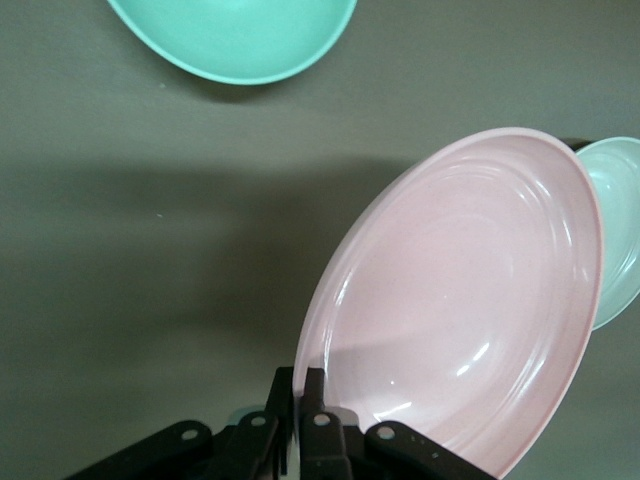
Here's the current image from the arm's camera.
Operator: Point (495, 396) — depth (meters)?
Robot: 0.215m
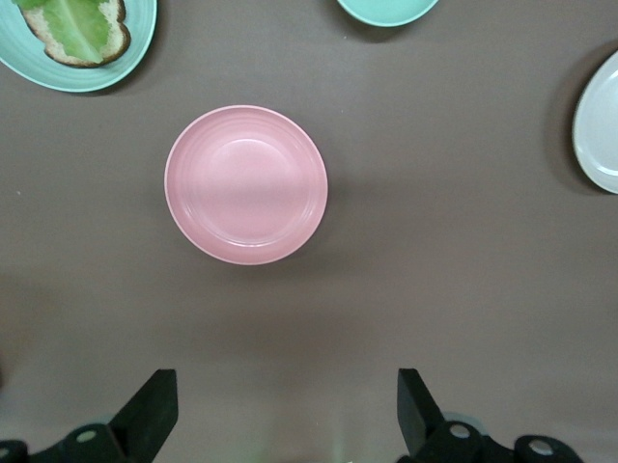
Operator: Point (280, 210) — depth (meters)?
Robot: 0.492m
